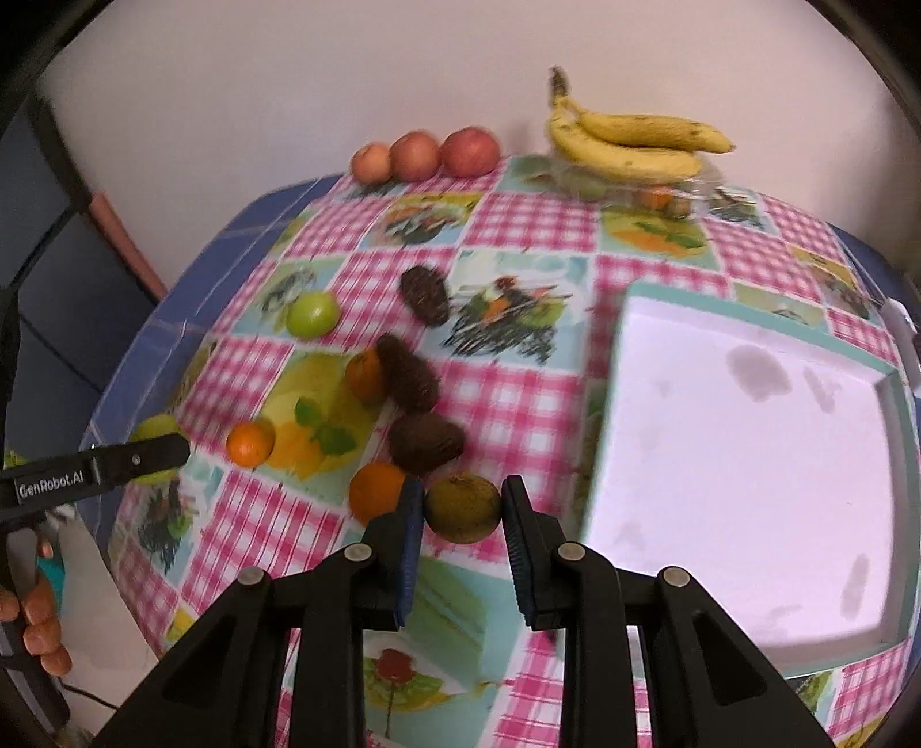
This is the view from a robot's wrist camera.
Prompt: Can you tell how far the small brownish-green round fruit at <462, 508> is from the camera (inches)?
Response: Around 4.3 inches

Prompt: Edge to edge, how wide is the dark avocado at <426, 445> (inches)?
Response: Around 1.6 inches

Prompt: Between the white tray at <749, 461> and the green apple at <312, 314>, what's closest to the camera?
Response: The white tray

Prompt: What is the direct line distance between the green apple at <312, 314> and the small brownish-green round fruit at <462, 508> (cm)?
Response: Around 21.8 centimetres

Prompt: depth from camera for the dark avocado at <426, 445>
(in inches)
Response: Around 7.3 inches

